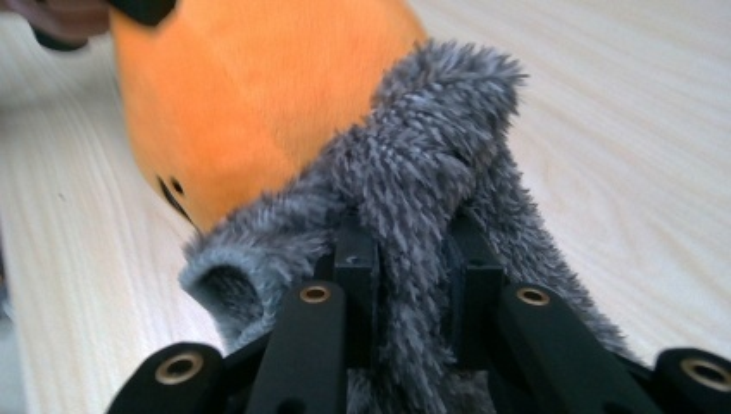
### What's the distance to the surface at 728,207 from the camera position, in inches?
about 6.8 in

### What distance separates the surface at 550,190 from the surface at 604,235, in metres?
about 0.031 m

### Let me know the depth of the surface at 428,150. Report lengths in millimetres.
about 85 mm

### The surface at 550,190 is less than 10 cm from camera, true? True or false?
false

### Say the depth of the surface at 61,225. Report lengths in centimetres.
about 19.4 cm

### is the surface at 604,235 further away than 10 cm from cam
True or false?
true

